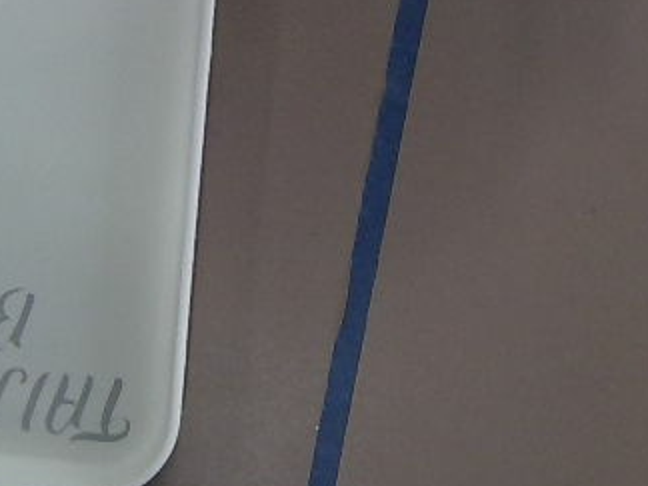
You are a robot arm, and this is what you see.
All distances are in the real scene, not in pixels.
[request] Work out how far the spot at [505, 403] is from the spot at [361, 443].
[reply] I get 2.2 inches.
[request] Work out how far the spot at [417, 279] is from the spot at [309, 159].
[reply] I get 2.4 inches.
[request] Work out how far the spot at [429, 411] is from the spot at [435, 3].
[reply] I get 5.9 inches.
